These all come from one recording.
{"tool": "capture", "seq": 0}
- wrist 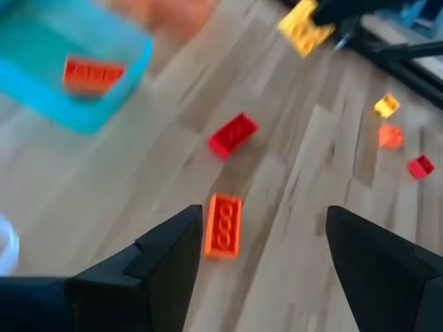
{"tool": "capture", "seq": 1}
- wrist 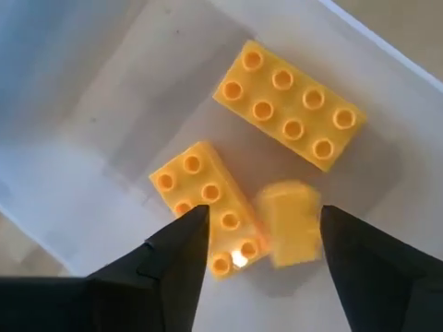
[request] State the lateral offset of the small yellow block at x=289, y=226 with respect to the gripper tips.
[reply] Something like 0.009 m right.
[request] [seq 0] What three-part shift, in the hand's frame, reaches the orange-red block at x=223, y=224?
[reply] 0.032 m left, 0.115 m down and 0.192 m forward.
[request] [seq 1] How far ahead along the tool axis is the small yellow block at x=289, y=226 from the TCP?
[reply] About 0.011 m.
